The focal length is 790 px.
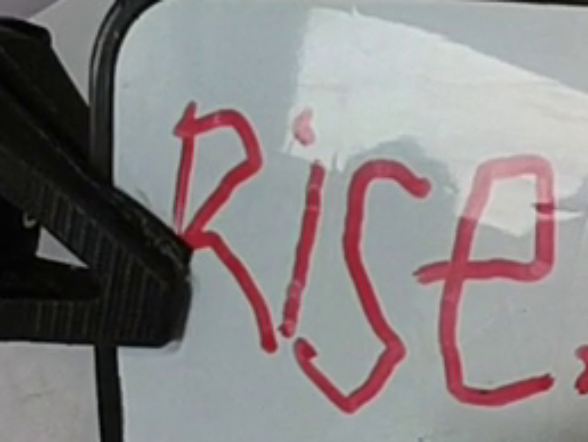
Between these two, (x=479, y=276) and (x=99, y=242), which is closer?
(x=479, y=276)

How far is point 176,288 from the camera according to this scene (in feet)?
0.46

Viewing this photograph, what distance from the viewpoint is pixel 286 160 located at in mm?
129

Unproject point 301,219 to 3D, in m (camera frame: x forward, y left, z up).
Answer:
(0.130, -0.001, 0.000)

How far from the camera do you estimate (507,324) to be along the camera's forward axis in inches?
4.62

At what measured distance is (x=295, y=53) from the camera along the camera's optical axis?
12.4 cm

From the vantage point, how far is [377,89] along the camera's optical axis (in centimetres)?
12.0

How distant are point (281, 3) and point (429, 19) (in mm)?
25

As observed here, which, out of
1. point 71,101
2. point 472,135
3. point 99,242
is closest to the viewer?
point 472,135

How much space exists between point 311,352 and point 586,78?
0.06m

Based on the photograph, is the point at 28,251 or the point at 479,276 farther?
the point at 28,251

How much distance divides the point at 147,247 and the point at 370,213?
4.3cm

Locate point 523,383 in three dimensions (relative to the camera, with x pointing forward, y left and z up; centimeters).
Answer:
(11.8, -3.5, -2.6)

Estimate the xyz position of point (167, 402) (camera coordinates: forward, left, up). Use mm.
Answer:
(151, 25, -36)

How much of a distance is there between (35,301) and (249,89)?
6.0cm

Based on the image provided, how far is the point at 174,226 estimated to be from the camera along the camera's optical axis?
0.465 ft

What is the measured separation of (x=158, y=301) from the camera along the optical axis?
5.53 inches

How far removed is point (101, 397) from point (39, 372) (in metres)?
0.18

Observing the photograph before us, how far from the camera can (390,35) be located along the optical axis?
11.7 cm

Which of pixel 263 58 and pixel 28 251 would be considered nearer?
pixel 263 58

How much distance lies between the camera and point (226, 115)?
0.13m

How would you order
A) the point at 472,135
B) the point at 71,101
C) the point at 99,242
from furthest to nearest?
the point at 71,101 > the point at 99,242 > the point at 472,135

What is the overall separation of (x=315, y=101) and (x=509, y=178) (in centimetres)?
3.3
